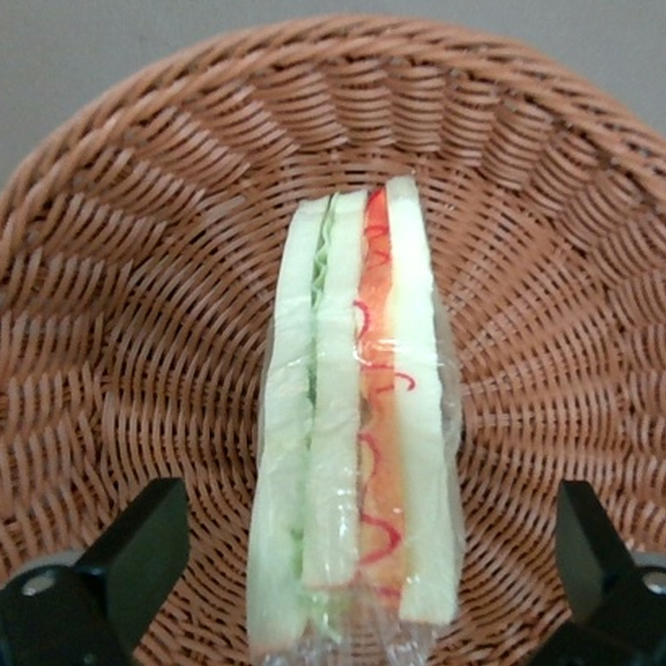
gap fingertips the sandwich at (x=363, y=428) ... 1.8 cm
